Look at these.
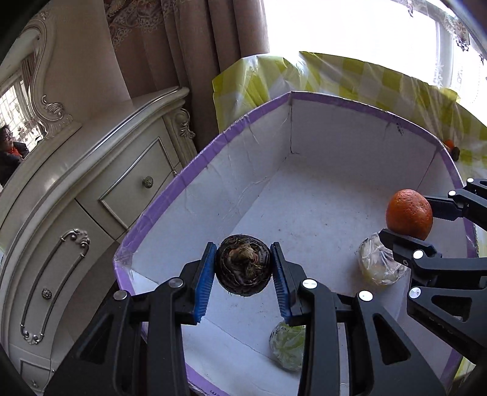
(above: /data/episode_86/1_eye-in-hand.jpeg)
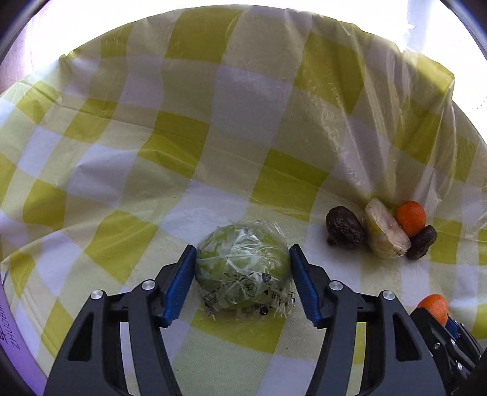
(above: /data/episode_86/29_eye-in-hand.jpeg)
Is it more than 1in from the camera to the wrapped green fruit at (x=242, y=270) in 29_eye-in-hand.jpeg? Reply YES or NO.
YES.
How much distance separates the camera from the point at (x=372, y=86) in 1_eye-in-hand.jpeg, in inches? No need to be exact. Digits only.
13
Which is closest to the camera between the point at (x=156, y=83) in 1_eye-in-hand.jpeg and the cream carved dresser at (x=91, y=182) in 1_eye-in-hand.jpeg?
cream carved dresser at (x=91, y=182) in 1_eye-in-hand.jpeg
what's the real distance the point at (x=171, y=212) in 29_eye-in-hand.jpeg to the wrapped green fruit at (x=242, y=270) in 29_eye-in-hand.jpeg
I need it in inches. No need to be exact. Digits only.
4
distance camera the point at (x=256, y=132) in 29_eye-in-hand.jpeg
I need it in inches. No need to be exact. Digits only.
6
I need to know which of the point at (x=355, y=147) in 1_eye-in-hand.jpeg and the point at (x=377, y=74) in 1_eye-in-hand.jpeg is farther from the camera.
point at (x=377, y=74) in 1_eye-in-hand.jpeg
